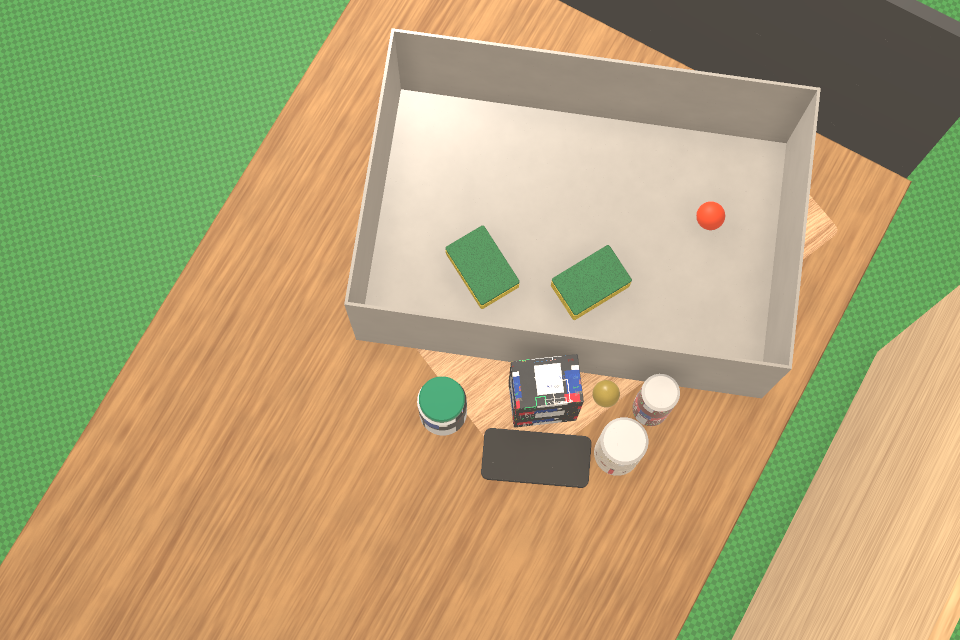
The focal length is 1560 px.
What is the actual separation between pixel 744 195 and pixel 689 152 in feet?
0.346

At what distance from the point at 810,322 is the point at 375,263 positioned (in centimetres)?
65.0

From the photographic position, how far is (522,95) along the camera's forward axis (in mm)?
2327

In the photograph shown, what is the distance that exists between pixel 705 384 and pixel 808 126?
392mm

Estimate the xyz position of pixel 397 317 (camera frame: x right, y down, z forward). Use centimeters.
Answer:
(-11.2, -0.3, 210.5)

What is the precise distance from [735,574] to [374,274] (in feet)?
3.820

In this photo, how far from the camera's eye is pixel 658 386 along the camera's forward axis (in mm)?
2140

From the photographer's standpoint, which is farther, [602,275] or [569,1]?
[569,1]

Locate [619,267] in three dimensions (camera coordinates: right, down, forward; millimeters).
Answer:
(204, -77, 2276)

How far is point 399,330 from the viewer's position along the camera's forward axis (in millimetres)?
2184

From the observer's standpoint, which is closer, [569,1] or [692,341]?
[692,341]

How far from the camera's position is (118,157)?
326.9 cm

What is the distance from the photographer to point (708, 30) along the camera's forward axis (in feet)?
8.030

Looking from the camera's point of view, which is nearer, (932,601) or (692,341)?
(932,601)

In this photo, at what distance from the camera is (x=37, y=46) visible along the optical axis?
3324 mm

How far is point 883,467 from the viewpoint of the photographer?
8.016 feet

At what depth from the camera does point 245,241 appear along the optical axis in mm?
2323

